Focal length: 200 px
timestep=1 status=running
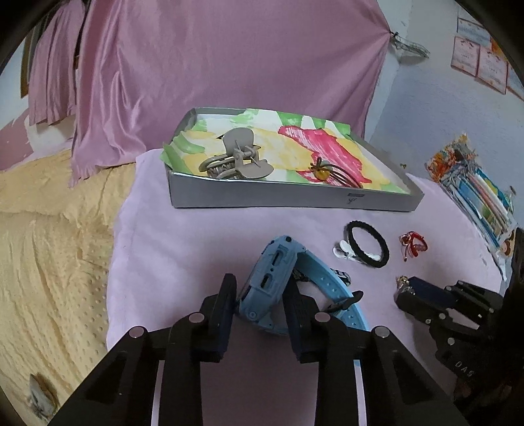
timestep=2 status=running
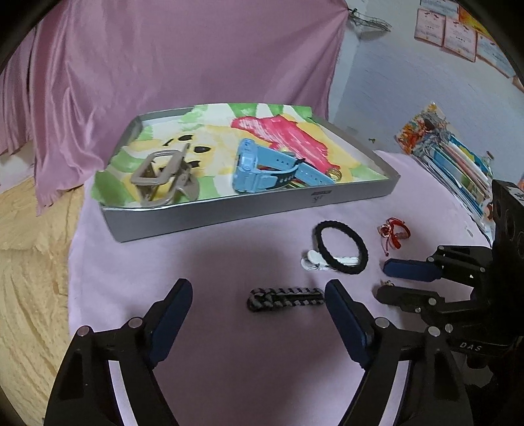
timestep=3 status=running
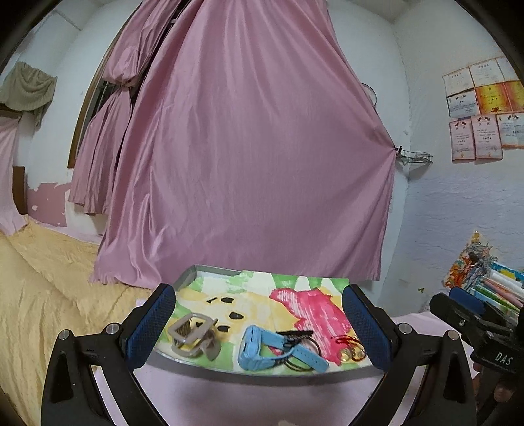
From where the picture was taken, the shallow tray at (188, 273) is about 36.2 centimeters away.
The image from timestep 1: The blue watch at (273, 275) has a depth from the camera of 9.9 centimeters.
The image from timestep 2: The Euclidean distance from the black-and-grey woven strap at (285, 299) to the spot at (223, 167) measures 15.6 centimeters.
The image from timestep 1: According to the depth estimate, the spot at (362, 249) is 17.9 centimeters from the camera.
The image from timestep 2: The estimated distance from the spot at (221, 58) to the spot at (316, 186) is 87.4 centimeters.
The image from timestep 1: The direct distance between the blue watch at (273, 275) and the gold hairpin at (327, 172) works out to 19.3 centimeters.
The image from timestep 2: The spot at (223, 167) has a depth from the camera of 21.7 centimeters.
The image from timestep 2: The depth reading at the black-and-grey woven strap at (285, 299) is 12.7 centimeters.
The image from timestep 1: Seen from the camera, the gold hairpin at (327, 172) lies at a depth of 24.5 centimeters.
